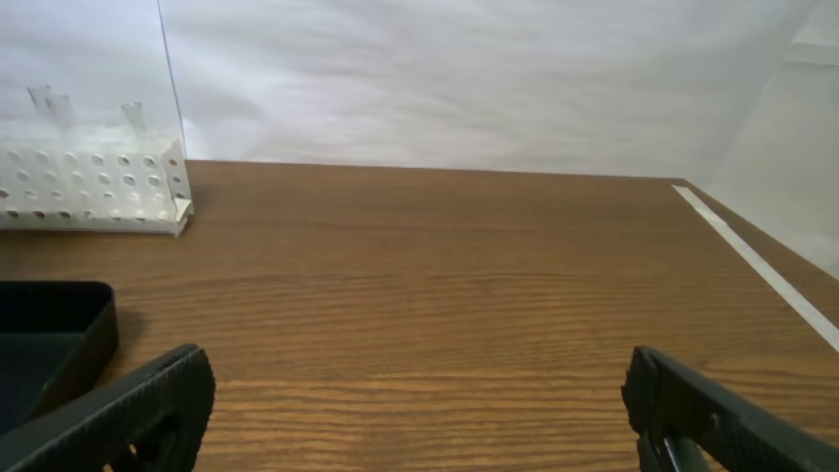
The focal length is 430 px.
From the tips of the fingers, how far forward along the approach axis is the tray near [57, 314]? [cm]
16.7 cm.
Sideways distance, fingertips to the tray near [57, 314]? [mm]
Probably 263 mm to the left.
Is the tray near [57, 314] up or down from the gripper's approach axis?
Move the gripper down.
